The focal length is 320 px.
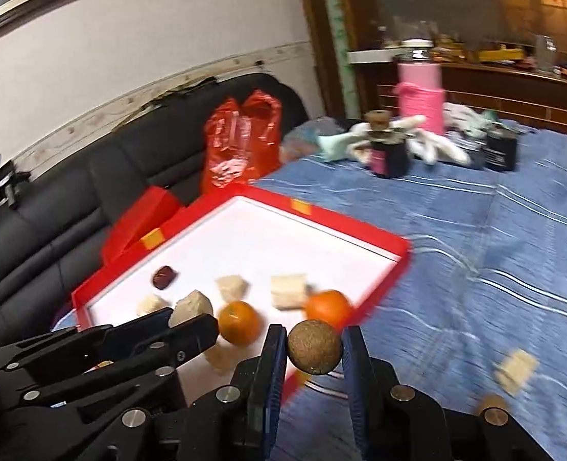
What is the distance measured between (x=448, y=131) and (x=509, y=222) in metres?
0.31

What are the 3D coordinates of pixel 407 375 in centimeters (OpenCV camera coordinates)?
(7.9, 9.3, 17.5)

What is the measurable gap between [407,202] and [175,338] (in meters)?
0.31

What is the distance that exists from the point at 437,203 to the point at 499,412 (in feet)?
1.06

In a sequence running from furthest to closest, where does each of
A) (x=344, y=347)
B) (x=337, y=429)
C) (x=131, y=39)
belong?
(x=131, y=39) > (x=337, y=429) > (x=344, y=347)

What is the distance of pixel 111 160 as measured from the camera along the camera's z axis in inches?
40.76

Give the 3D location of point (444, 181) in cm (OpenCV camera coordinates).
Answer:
(20.9, -6.8, 37.2)

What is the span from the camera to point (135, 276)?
0.35m

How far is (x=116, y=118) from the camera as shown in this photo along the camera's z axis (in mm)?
1187

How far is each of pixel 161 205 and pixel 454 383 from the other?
2.724 ft

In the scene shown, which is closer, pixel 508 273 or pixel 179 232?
pixel 508 273

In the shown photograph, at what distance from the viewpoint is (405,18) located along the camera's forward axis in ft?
3.90

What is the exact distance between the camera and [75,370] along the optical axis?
12.9cm

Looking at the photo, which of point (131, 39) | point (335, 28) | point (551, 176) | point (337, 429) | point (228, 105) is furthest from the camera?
point (335, 28)

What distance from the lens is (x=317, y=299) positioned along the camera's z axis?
0.717ft

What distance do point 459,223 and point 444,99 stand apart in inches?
11.05

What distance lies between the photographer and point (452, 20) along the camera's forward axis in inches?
39.98

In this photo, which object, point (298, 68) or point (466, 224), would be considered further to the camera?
point (298, 68)

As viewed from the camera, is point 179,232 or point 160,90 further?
point 160,90

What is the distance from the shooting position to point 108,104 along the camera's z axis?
44.93 inches

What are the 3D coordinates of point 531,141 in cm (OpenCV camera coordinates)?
(43.8, -17.2, 41.9)

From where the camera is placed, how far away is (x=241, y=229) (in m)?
0.37

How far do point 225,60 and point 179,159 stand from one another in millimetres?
649
